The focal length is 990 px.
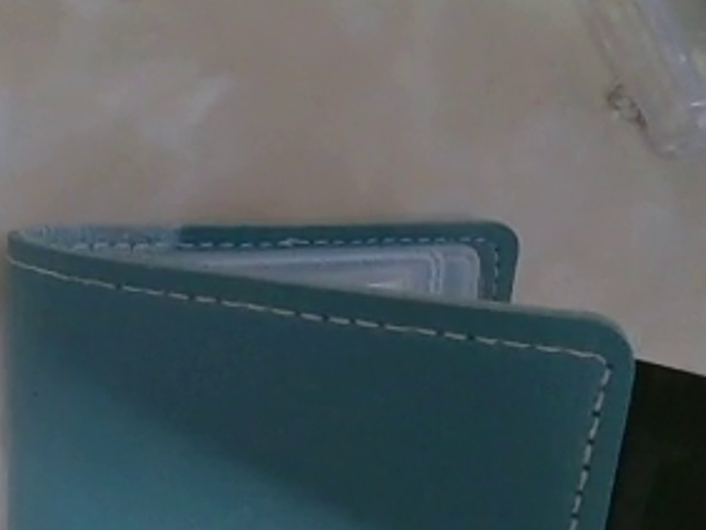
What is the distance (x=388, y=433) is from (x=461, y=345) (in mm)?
13

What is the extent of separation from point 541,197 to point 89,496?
0.305 ft

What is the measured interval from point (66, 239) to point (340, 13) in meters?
0.05

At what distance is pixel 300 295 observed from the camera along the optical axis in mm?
108

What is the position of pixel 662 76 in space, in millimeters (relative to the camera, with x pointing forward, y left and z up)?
(181, -52, 32)

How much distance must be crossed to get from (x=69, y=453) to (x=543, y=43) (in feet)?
0.33

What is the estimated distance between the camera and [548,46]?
0.17 meters

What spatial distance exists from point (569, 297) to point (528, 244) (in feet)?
0.05

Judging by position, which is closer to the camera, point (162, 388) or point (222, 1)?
point (162, 388)

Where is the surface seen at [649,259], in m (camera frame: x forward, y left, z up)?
(0.191, -0.054, 0.001)

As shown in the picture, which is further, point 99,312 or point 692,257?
point 692,257

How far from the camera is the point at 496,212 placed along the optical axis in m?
0.17

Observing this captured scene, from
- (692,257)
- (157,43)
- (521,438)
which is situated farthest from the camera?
(692,257)

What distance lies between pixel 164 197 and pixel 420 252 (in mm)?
44

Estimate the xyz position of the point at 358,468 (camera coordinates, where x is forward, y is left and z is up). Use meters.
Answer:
(0.110, 0.000, -0.023)

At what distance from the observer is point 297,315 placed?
0.355 ft

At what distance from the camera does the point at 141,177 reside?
13.4 cm

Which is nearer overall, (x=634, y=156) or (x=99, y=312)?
(x=99, y=312)

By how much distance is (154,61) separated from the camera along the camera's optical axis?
0.431 feet

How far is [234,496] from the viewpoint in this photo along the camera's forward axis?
0.374 ft

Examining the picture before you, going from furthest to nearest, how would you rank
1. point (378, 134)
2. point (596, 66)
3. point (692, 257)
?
point (692, 257) → point (596, 66) → point (378, 134)

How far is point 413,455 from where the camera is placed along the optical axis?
108 millimetres

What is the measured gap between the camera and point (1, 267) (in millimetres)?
126
